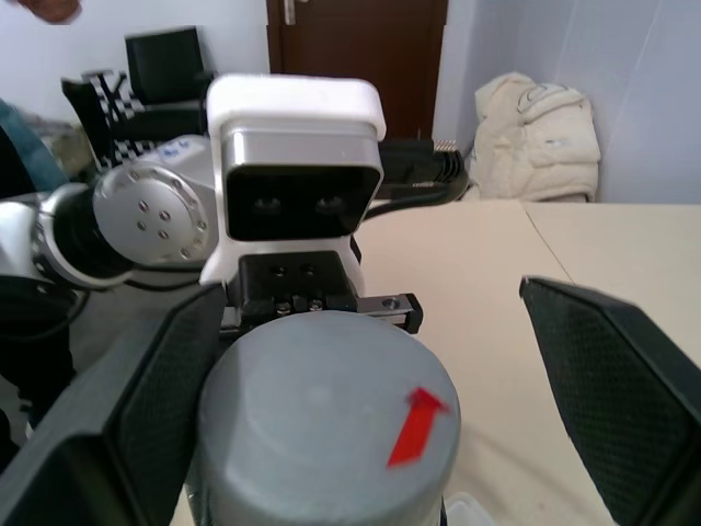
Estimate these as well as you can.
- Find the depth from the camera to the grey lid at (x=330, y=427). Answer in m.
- About 0.072 m
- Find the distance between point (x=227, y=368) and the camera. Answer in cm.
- About 8.5 cm
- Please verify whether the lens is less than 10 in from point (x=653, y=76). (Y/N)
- N
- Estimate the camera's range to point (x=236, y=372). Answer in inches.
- About 3.3 in
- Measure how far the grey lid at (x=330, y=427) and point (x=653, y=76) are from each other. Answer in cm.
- About 108.8 cm
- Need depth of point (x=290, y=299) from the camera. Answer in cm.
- About 13.7 cm
